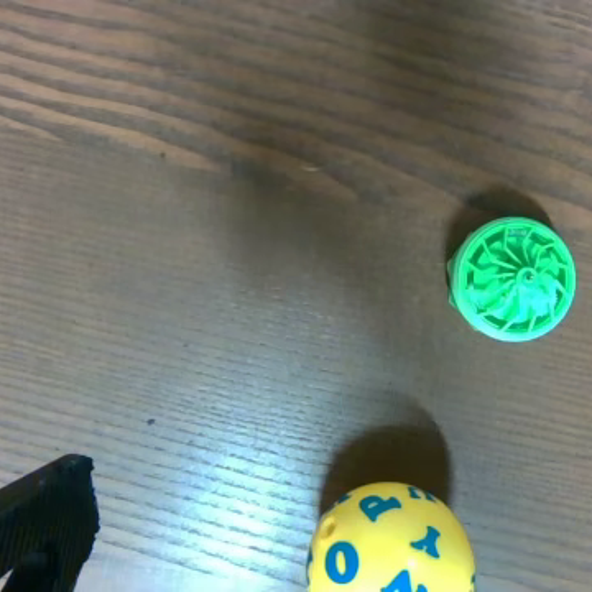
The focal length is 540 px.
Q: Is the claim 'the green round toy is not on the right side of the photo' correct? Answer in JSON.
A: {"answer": "no"}
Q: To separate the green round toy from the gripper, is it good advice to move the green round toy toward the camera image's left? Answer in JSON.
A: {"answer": "no"}
